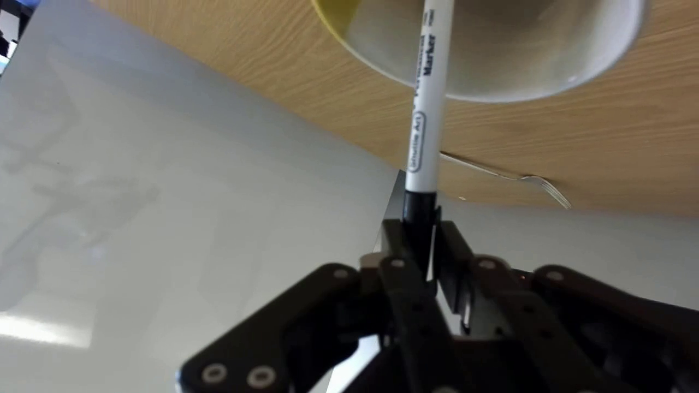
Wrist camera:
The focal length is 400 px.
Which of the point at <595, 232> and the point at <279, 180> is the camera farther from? the point at <279, 180>
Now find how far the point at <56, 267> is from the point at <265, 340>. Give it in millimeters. 669 millimeters
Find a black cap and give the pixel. <420, 207>
